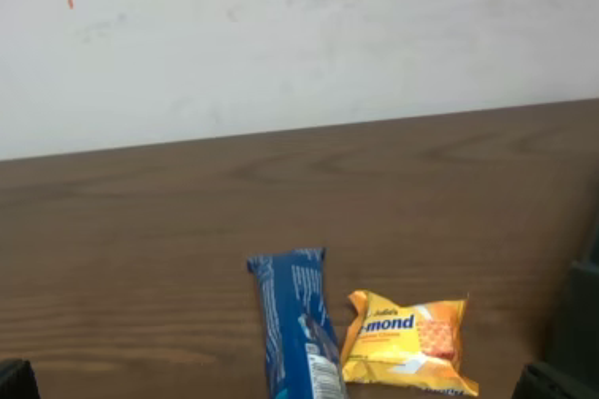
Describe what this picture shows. A long blue wrapper and a yellow snack packet lie on a brown wood-grain surface in front of a pale wall, with a dark object at the right edge.
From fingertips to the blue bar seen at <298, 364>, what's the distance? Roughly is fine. Approximately 17 cm.
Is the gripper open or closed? The gripper is open.
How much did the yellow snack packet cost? Can't tell from the photo
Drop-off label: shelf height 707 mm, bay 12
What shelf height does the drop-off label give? 707 mm
